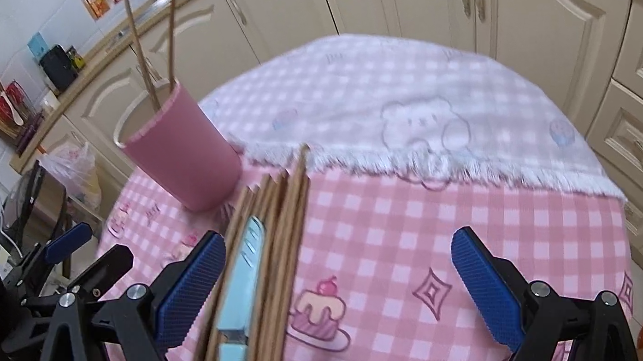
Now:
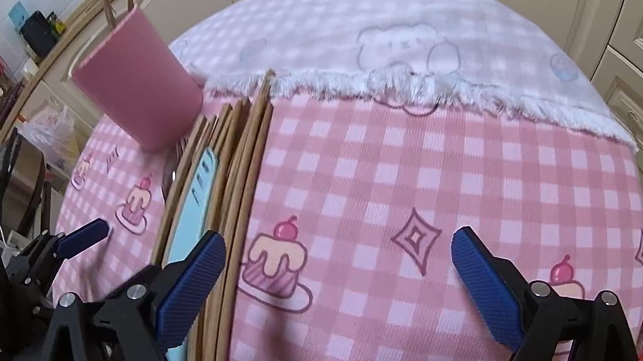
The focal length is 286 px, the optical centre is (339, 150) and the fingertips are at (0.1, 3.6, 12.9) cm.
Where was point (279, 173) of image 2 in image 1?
[319, 239]
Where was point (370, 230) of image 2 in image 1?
[396, 286]
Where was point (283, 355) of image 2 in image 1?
out of view
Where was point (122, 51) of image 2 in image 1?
[170, 128]
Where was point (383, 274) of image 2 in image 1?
[406, 320]
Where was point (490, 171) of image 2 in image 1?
[493, 236]
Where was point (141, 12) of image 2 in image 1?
[185, 90]
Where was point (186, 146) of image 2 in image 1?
[233, 213]
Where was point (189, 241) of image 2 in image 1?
[242, 294]
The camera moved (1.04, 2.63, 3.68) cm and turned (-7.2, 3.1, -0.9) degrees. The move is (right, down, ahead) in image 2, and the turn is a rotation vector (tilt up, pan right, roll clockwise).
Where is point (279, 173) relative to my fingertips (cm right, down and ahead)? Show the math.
Match in image 1: (319, 239)
Lens distortion: too large to triangulate
Depth by eye ≈ 17.7 cm
Right of the camera = (x − centre x) × depth ÷ focal length = (279 − 339) × 17.7 ÷ 286 = -3.7 cm
Down from the camera = (y − centre y) × depth ÷ focal length = (173 − 150) × 17.7 ÷ 286 = 1.4 cm
From the fingertips = (right, down, depth) − fingertips = (-3.7, 1.4, 17.7) − (0.1, 3.6, 12.9) = (-3.8, -2.2, 4.8) cm
Would closing now pinch that exact spot? no
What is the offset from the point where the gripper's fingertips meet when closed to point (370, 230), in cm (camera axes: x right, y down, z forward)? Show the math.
Match in image 1: (396, 286)
Lens distortion: too large to triangulate
Depth by eye ≈ 14.5 cm
Right of the camera = (x − centre x) × depth ÷ focal length = (370 − 339) × 14.5 ÷ 286 = 1.6 cm
Down from the camera = (y − centre y) × depth ÷ focal length = (230 − 150) × 14.5 ÷ 286 = 4.1 cm
From the fingertips = (right, down, depth) − fingertips = (1.6, 4.1, 14.5) − (0.1, 3.6, 12.9) = (1.5, 0.5, 1.6) cm
Would closing now pinch that exact spot? maybe
